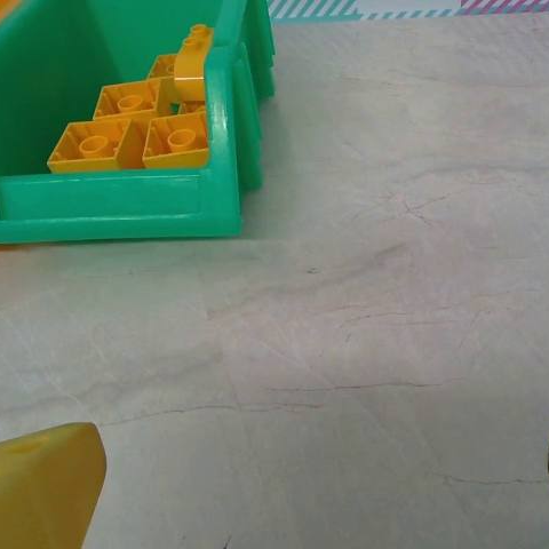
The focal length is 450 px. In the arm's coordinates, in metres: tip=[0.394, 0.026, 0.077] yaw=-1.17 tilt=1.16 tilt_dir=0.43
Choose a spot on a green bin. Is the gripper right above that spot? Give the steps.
Green bin: pixel (108, 211)
Going straight down, the gripper lands at: (340, 518)
Offset right in the image ≈ -0.094 m
Offset up in the image ≈ 0.111 m
Image right, in the arm's axes = (cos(yaw), sin(yaw)) = (cos(-1.17), sin(-1.17)) = (0.390, -0.921)
Image up, in the arm's axes = (-sin(yaw), cos(yaw)) = (0.921, 0.390)
Move = offset right × image right + offset up × image up = -0.094 × (0.390, -0.921) + 0.111 × (0.921, 0.390) = (0.066, 0.130) m
Target = tip + move = (0.394, 0.026) + (0.066, 0.130) = (0.460, 0.156) m
Distance to move = √(0.066² + 0.130²) = 0.146 m
Lined up (within 0.02 m)? 0.146 ≥ 0.02, so no
